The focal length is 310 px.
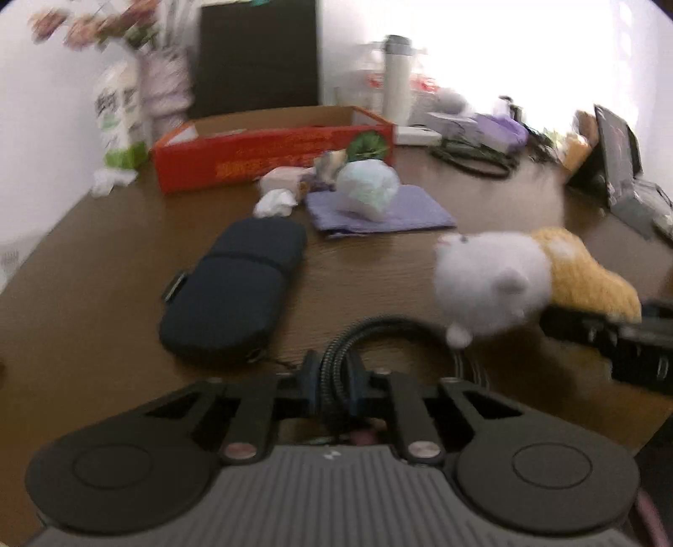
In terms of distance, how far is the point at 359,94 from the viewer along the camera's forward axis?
0.61 meters

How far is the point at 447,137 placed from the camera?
56.7 cm

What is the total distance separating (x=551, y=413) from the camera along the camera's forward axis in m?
0.14

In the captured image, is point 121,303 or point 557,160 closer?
point 121,303

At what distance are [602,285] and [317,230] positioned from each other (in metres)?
0.24

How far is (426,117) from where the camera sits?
600 mm

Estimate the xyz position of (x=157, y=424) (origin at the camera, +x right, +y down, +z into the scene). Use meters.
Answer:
(-0.043, 0.035, 0.062)

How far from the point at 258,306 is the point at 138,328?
104 millimetres

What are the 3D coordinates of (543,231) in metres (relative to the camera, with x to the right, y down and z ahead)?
(0.128, -0.031, 0.160)

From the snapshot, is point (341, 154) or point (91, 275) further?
point (341, 154)

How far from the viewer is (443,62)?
2.099 ft

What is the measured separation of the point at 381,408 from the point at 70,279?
1.063ft

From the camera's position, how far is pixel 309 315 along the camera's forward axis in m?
0.21

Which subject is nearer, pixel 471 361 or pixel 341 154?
pixel 471 361

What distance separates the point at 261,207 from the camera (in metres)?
0.30

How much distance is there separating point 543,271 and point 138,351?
25.2cm

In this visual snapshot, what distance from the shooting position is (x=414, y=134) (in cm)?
54.7
